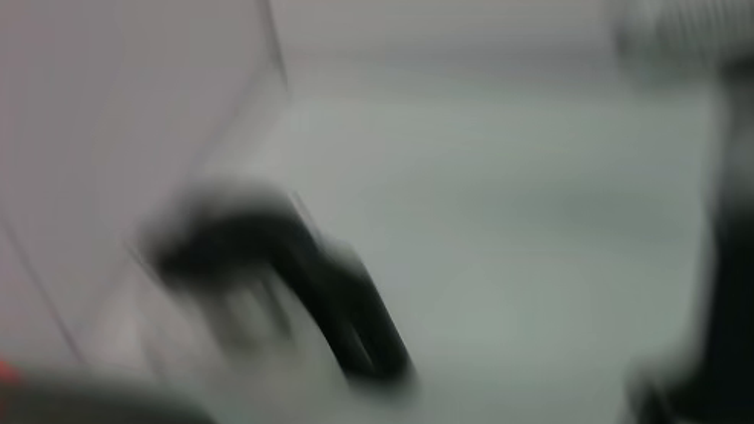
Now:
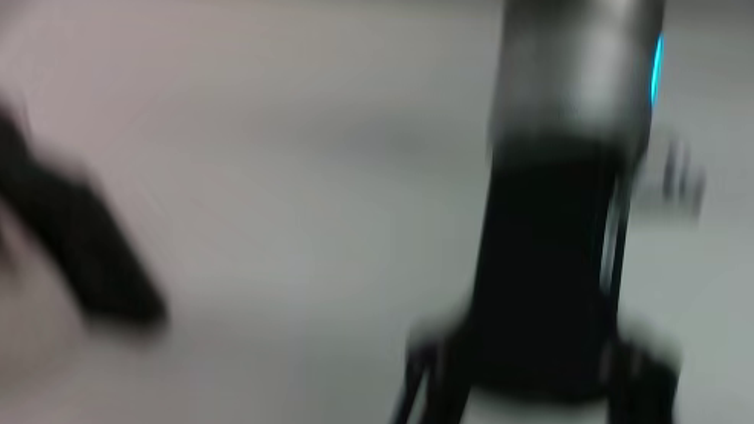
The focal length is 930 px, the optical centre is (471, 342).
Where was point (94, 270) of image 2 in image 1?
[356, 336]
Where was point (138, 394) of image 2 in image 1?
out of view
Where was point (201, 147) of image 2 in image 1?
[421, 223]
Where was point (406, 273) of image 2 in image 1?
[612, 324]
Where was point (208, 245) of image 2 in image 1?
[437, 309]
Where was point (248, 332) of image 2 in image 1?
[479, 384]
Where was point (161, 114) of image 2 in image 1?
[385, 196]
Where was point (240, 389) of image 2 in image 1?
out of view
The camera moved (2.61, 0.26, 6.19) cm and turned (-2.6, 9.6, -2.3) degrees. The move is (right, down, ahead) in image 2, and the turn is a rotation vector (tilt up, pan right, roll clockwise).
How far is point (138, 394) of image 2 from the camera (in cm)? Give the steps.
In image 1: out of view, so can't triangulate
Depth by eye ~ 44.5 cm
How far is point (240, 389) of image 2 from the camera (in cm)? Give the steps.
In image 1: out of view, so can't triangulate
Depth by eye ~ 44.8 cm
